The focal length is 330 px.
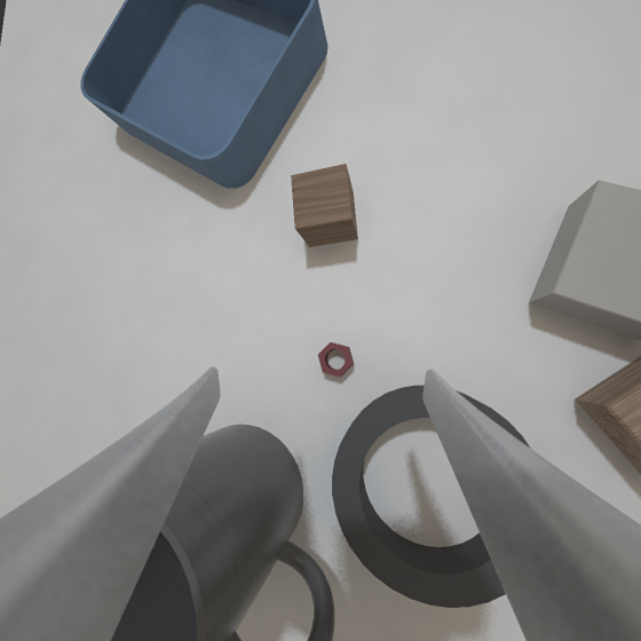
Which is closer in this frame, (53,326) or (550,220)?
(550,220)

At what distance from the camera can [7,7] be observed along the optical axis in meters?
0.319

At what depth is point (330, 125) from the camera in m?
0.228

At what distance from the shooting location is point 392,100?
220 millimetres

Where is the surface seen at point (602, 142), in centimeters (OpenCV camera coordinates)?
(16.4, -10.3, 18.9)

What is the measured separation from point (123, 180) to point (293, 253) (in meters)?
0.162

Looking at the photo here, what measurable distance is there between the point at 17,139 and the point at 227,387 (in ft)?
1.009

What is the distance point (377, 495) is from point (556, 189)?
21.0 cm

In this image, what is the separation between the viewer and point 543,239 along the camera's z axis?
0.190m

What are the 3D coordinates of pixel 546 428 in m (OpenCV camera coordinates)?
(0.125, 0.060, 0.180)

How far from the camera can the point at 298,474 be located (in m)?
0.203

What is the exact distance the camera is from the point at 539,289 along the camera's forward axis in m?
0.179

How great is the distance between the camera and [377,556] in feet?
0.556

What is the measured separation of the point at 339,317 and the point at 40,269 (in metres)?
0.258

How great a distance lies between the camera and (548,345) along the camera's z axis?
0.184 m

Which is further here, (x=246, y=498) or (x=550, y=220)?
(x=550, y=220)

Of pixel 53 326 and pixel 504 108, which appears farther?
pixel 53 326
